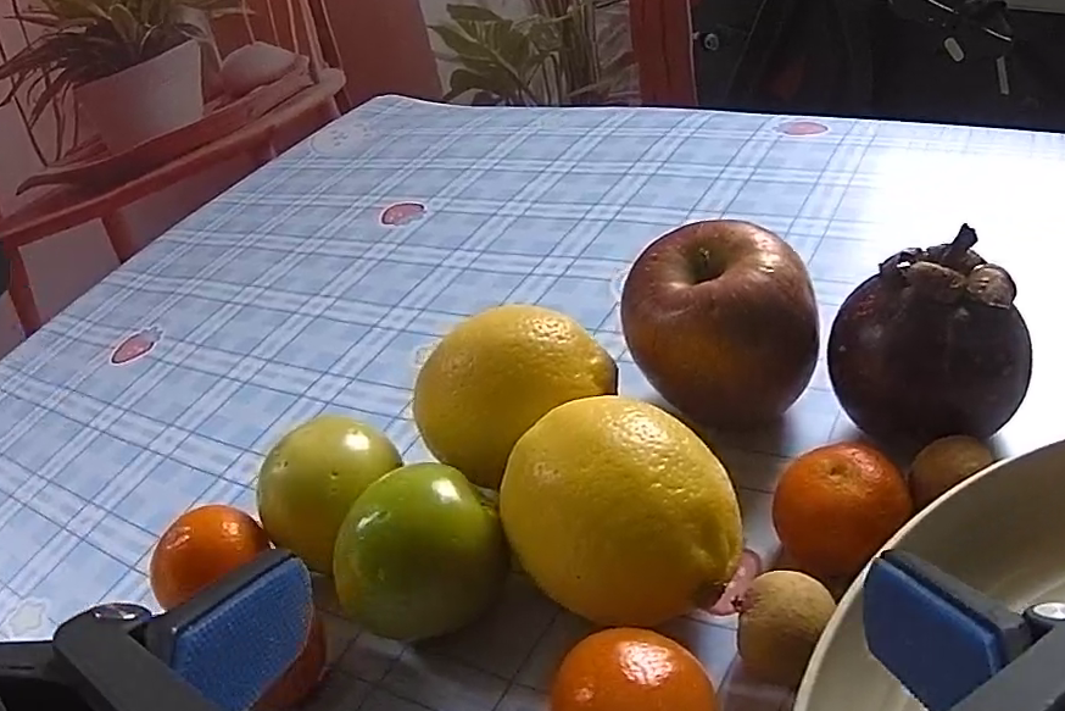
1. For the red apple near 720,320 to come late in a sideways sweep across the picture, which side should the sweep start on, left or right?
left
2. A speaker who always confuses left and right asks for 'the right one' of the dark mangosteen near 931,338 and the red apple near 720,320 in this picture. Which do they actually want, the dark mangosteen near 931,338 or the red apple near 720,320?
the red apple
